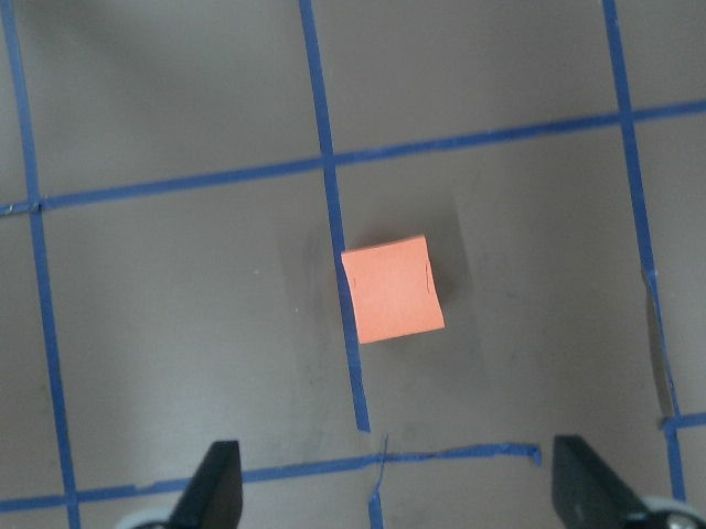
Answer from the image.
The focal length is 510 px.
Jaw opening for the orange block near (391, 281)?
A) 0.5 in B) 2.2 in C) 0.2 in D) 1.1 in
B)
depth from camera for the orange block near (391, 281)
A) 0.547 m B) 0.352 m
B)
